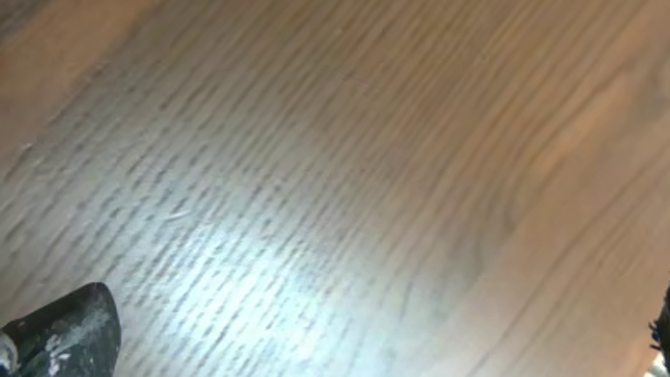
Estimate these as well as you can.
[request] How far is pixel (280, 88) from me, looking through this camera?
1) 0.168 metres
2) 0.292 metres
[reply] 1
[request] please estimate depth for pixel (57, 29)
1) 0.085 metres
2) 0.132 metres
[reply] 2
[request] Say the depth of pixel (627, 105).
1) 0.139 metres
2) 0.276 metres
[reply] 2
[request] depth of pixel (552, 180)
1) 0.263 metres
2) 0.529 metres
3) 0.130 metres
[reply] 1
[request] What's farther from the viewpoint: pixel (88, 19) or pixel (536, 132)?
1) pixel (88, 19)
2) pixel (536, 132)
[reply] 2
